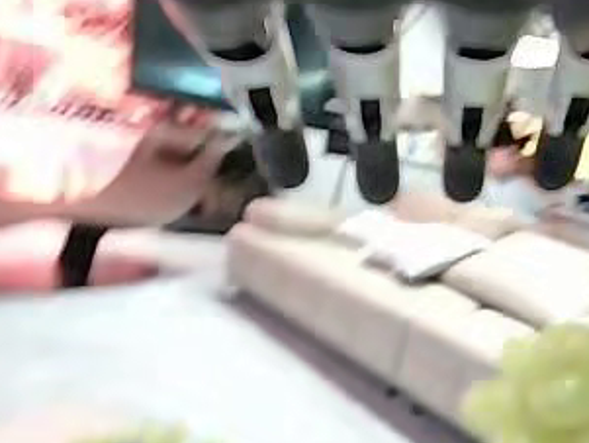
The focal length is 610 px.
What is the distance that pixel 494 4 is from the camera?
0.083 metres

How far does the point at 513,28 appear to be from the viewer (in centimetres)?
9.1

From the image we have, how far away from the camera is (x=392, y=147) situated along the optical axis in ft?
0.517

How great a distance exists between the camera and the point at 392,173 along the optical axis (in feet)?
0.544

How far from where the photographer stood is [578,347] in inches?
6.78

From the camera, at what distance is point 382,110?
0.142 metres

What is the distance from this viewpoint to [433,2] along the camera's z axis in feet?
0.277

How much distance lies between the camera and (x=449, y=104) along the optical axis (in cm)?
13.5

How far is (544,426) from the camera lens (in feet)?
0.549
